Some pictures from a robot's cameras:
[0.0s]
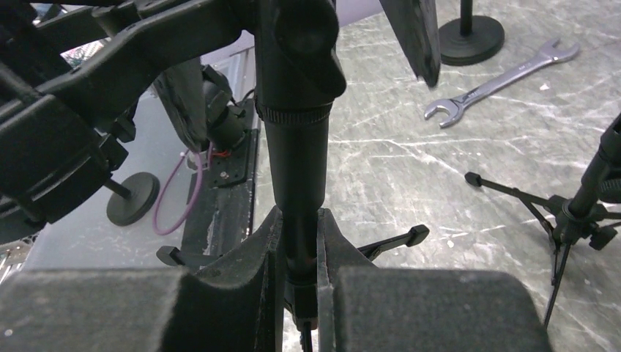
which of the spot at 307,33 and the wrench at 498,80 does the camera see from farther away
The wrench at 498,80.
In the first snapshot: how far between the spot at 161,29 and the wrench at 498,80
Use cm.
46.9 centimetres.
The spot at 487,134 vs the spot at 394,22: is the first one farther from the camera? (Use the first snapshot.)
Yes.
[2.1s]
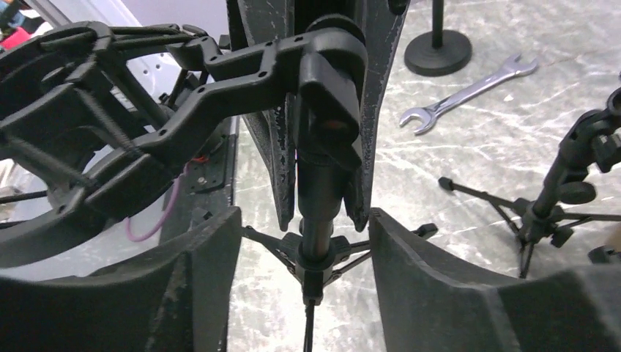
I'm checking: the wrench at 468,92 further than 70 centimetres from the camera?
No.
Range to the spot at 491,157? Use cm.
41.4 centimetres.
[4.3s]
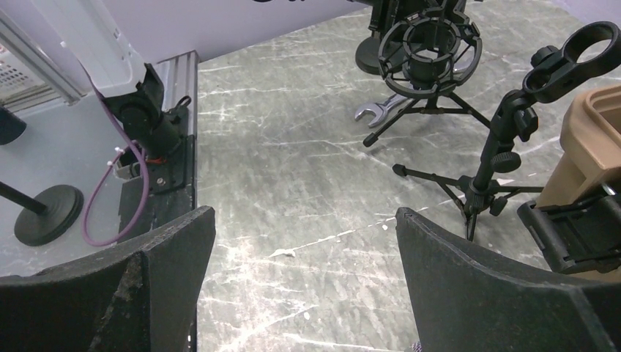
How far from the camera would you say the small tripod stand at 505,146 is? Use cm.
25.7 centimetres.
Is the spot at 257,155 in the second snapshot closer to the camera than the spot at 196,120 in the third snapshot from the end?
No.
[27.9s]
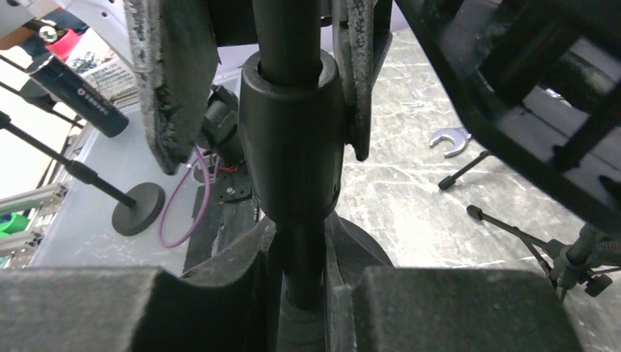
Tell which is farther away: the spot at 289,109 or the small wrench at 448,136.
The small wrench at 448,136.
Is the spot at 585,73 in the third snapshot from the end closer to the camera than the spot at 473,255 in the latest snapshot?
No.
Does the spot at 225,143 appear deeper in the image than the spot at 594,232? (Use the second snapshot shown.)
Yes.
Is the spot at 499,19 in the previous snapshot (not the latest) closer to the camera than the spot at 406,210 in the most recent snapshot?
No.
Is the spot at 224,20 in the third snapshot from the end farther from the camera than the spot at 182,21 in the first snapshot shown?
Yes.
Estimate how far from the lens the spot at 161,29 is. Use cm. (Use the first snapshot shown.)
11.3 centimetres.
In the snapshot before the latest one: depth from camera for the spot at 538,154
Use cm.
41.8 centimetres.
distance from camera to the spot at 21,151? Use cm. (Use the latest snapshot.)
201.0 centimetres.
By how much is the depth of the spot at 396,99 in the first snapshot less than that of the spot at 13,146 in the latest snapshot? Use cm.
147.2 centimetres.
